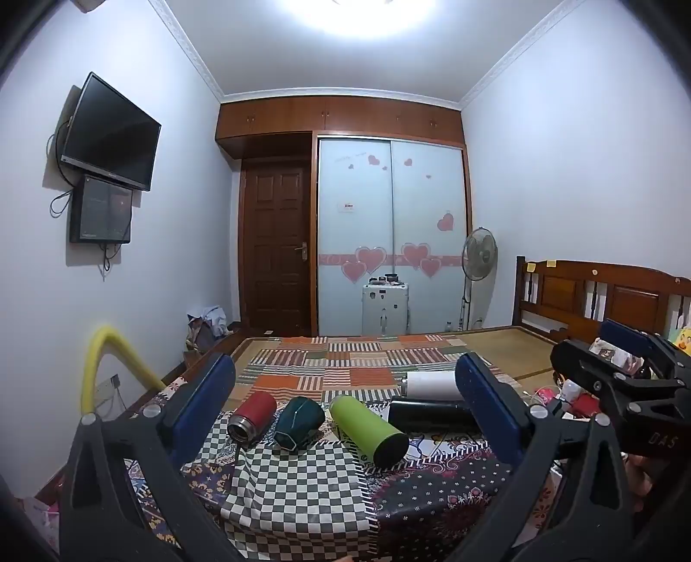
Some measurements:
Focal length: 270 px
- nearer the camera, the white cup at 432,385 or the patchwork cloth at 302,476: the patchwork cloth
- the black cup at 428,416–the patchwork cloth at 302,476 distance: 0.23 metres
- lens-to-black cup at 428,416 distance: 0.40 metres
- dist the lime-green cup at 368,430 to the red cup at 253,416: 0.20 metres
- point 202,196 to the white cup at 432,385 dist: 2.39 metres
- camera-to-lime-green cup at 368,430 distance: 0.35 metres
